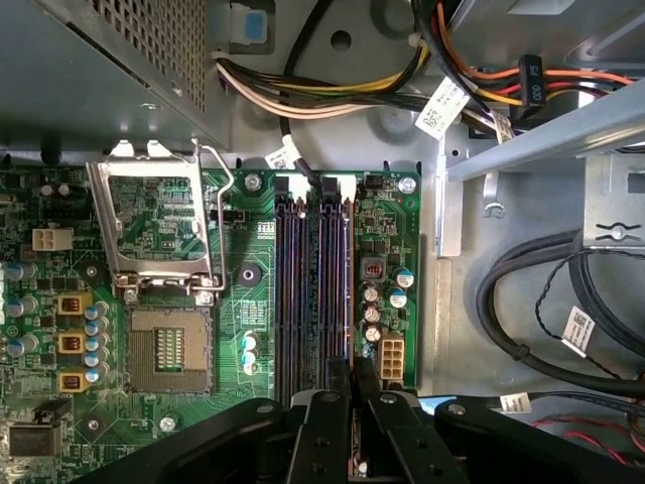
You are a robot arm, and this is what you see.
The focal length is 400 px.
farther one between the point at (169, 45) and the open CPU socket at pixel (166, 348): open CPU socket at pixel (166, 348)
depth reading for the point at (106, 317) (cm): 19.0
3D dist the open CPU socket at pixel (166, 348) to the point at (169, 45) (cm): 13.4
